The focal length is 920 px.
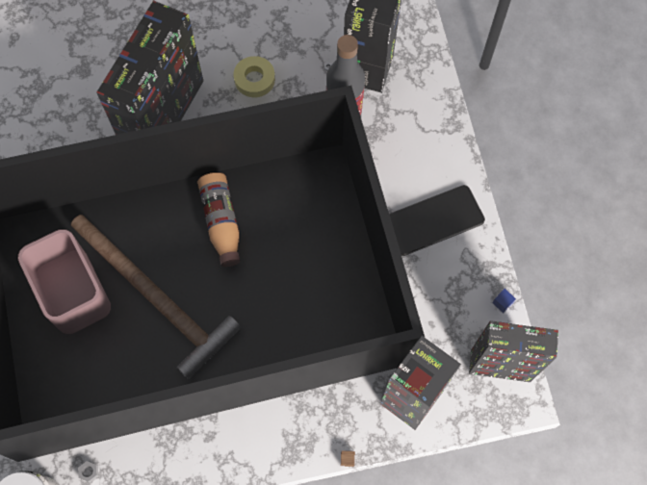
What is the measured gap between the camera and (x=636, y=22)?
8.354 feet

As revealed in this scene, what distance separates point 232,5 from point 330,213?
432 millimetres

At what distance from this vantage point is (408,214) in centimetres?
148.9

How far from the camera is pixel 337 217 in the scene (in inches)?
58.74

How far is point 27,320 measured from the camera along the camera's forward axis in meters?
1.430

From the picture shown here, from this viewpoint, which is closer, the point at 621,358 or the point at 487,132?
the point at 621,358

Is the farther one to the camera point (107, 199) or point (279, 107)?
point (107, 199)

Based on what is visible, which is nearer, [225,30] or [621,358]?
[225,30]

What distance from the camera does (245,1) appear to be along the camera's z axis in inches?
64.46

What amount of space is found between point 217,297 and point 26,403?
0.321 meters

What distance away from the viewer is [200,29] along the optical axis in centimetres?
161.7

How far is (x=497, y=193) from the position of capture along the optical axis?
236.4cm

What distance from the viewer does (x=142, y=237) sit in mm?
1479

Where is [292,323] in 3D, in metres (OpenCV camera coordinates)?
(-0.048, 0.126, 1.430)

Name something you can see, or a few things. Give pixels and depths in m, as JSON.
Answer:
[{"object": "bottle", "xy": [219, 216], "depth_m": 1.442}, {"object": "phone", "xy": [436, 219], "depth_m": 1.486}, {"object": "box", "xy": [153, 73], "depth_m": 1.360}, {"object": "bin", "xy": [64, 282], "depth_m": 1.449}]

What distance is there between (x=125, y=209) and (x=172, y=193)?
0.259 feet

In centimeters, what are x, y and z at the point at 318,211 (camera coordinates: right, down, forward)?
(-0.9, -5.1, 149.6)

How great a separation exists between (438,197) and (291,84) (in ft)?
1.060
